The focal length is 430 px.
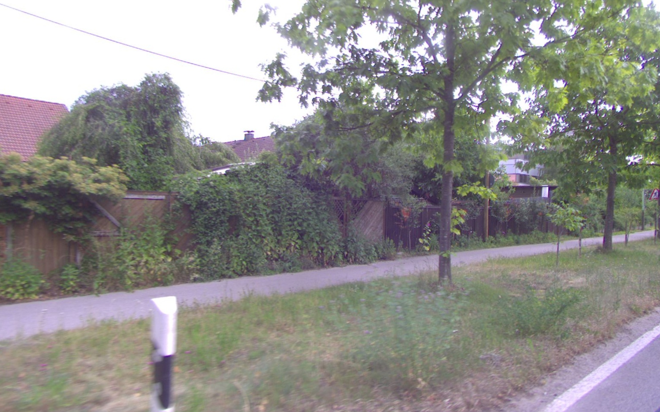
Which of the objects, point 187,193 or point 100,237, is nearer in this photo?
point 100,237

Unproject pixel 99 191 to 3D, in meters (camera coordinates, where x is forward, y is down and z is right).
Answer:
(8.01, -0.27, -4.39)

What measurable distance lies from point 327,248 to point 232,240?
3.19 metres

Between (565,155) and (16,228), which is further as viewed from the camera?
(565,155)

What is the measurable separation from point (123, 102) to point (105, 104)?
0.52m

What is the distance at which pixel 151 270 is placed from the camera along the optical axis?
28.8 ft

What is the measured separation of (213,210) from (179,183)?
1058 millimetres

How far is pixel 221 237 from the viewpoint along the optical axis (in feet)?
33.0

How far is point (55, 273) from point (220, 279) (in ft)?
10.2

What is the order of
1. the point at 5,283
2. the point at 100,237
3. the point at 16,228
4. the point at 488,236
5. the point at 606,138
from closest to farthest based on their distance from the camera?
the point at 5,283 → the point at 16,228 → the point at 100,237 → the point at 606,138 → the point at 488,236

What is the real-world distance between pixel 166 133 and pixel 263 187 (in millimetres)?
3304

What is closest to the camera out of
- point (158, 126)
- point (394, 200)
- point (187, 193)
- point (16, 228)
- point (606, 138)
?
point (16, 228)

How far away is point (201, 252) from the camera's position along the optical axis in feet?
31.7

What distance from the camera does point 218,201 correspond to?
10097mm

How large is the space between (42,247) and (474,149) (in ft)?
52.8

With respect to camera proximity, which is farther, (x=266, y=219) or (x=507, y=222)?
(x=507, y=222)

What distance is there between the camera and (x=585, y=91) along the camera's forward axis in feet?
21.6

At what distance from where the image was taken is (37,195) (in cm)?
779

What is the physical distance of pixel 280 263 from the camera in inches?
418

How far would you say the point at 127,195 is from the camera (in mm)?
9119

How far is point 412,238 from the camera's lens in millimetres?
15657

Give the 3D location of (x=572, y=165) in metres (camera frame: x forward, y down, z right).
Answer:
(12.81, -1.14, 7.18)

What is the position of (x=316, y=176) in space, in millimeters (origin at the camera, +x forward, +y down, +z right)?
(12877, -853, -412)
